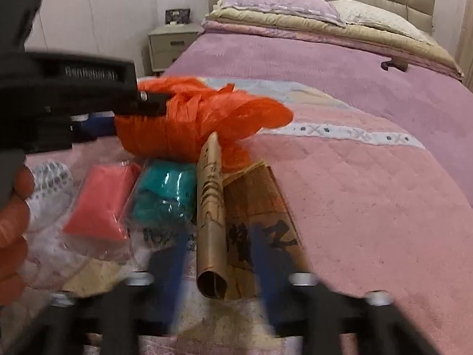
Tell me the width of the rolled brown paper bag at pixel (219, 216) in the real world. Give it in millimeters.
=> ~14 millimeters
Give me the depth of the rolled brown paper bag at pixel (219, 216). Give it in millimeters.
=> ~124 millimeters
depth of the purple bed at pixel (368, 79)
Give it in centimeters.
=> ~83.2 centimeters
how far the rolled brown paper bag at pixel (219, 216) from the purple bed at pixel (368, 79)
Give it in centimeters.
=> ~98.1 centimeters
